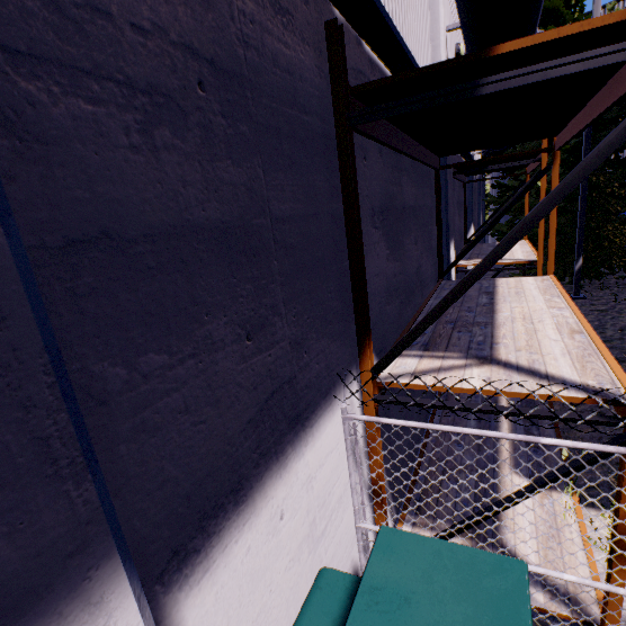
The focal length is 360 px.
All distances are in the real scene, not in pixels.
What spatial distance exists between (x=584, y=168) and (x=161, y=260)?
90.1 inches

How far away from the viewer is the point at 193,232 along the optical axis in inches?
55.9

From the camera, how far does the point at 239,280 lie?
65.4 inches

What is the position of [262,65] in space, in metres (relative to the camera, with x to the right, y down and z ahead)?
(-0.24, -1.22, 1.84)

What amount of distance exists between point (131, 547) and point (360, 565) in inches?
102

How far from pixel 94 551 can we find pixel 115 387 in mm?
440

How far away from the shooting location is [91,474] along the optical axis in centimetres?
86

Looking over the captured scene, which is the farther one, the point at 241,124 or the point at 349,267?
the point at 349,267

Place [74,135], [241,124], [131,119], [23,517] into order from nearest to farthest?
[23,517]
[74,135]
[131,119]
[241,124]

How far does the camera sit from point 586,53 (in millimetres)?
1839

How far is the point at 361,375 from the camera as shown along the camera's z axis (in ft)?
9.66

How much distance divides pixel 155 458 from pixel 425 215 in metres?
5.51

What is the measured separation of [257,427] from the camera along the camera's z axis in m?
1.77

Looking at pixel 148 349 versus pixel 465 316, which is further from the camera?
pixel 465 316

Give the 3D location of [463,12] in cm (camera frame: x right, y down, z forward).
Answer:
(176, -348, 420)

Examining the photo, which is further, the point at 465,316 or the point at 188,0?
the point at 465,316

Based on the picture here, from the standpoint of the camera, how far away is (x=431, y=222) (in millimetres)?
6376

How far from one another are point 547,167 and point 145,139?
6.34 meters

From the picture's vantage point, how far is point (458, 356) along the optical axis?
3281 millimetres

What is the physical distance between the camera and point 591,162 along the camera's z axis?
1982 mm

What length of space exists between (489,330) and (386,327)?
1134mm

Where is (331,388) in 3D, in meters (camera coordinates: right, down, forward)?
(0.14, 0.54, 2.55)

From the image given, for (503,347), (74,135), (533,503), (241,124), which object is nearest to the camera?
(74,135)
